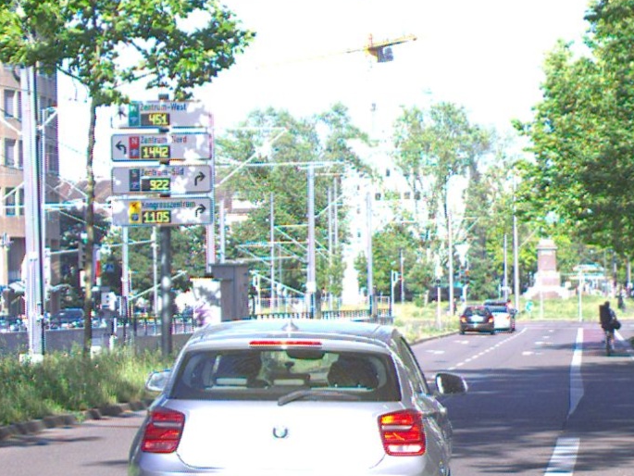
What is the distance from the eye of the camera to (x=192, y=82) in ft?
166

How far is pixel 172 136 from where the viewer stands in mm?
57099

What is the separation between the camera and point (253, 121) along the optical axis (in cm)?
5705

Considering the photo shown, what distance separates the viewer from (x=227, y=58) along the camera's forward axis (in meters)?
50.0

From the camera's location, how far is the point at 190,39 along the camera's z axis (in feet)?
168

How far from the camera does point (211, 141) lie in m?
57.1

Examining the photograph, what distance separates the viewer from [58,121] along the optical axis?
223ft
